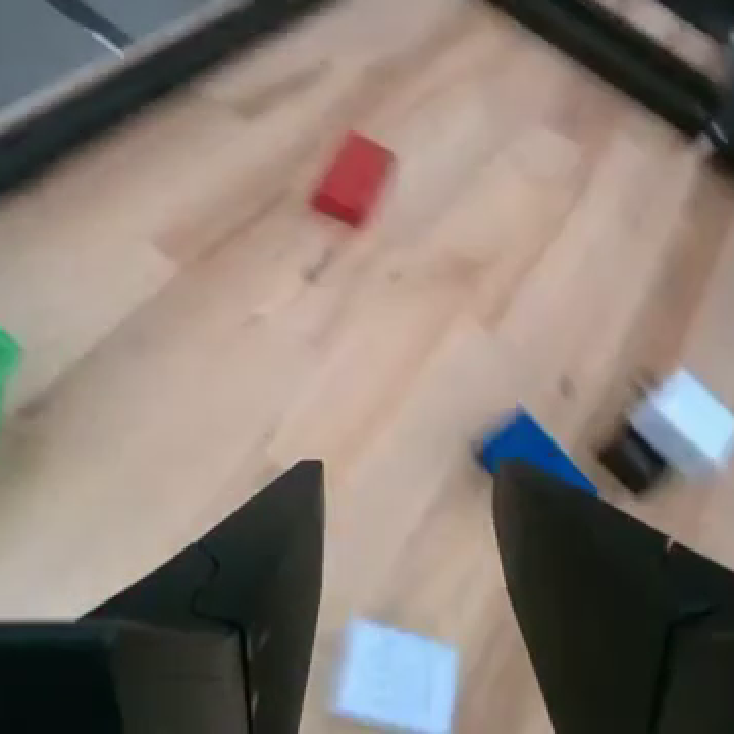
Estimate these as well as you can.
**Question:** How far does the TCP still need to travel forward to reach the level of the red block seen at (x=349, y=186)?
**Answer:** 31.6 centimetres

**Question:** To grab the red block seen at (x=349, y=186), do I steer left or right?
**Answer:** left

